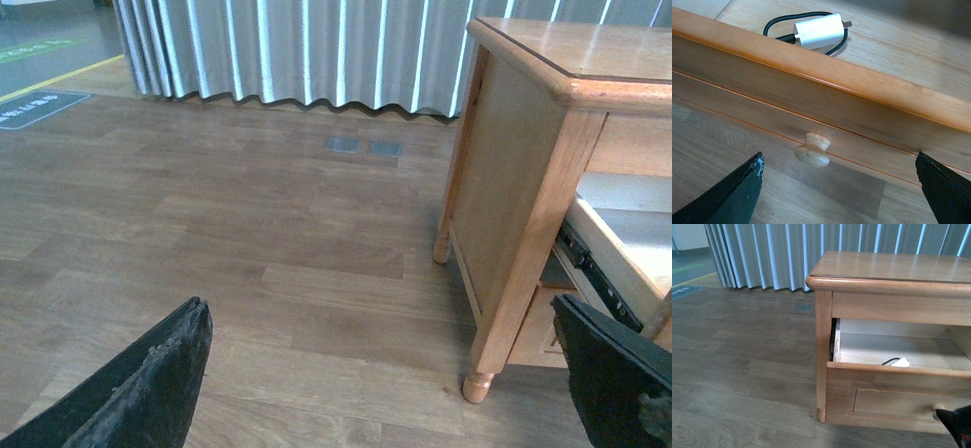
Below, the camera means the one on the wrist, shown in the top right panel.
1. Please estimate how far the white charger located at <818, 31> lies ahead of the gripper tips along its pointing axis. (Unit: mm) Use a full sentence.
Depth-wise, along the approach, the white charger located at <818, 31> lies in front of the fingers by 114 mm.
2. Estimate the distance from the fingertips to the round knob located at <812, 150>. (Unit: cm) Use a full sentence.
The gap from the gripper tips to the round knob located at <812, 150> is around 1.4 cm.
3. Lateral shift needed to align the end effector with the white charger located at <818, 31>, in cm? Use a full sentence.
Relative to the jaws, the side-to-side position of the white charger located at <818, 31> is 1.2 cm left.
